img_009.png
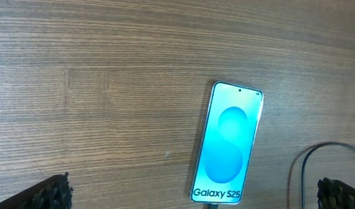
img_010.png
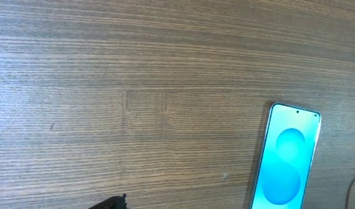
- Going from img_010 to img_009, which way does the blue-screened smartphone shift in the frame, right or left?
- left
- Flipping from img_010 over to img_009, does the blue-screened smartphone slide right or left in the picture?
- left
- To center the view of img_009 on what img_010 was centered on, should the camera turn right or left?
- left
